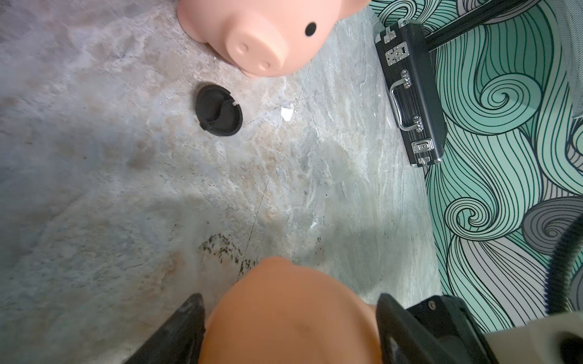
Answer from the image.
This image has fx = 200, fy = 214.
Input: Compute the distance along the gripper's forward axis from the finger tips to the peach-pink piggy bank. In cm, please. Just the number.
Output: 8
Input: wrist view, how much up or down to line the jaws with the peach-pink piggy bank (cm)? Just the number. Use signs: + is down.
Output: -11
Input: The peach-pink piggy bank is on the left or the right of the end effector?
Output: left
